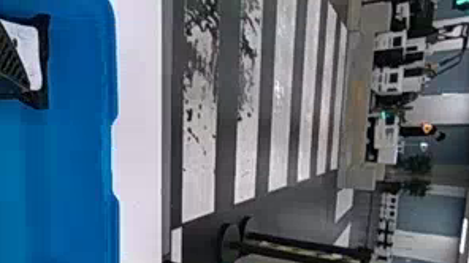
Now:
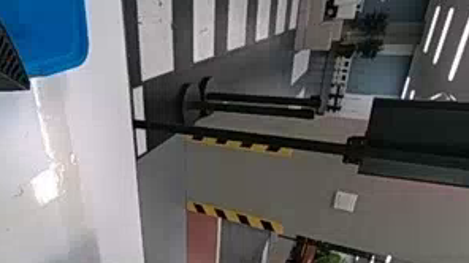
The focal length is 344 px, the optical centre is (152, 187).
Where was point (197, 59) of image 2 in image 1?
[238, 200]
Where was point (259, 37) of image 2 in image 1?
[300, 177]
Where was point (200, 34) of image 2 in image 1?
[242, 177]
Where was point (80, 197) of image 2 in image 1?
out of view
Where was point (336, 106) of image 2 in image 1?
[387, 243]
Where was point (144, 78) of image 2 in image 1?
[185, 220]
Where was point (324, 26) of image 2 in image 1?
[366, 168]
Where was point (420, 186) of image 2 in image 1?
out of view
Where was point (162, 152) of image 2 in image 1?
out of view
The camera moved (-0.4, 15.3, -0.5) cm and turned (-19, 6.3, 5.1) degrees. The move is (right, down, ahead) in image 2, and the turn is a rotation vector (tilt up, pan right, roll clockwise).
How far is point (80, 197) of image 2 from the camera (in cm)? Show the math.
In image 1: out of view, so can't triangulate
Depth: about 54.6 cm
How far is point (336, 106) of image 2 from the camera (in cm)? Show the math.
In image 1: (387, 243)
Lens distortion: small
Without the rotation = (387, 243) rotated by (19, -6.3, -5.1) degrees = (336, 109)
Shift in y = 109 - 106 = 3 px, too small to triangulate
Depth: about 1061.4 cm
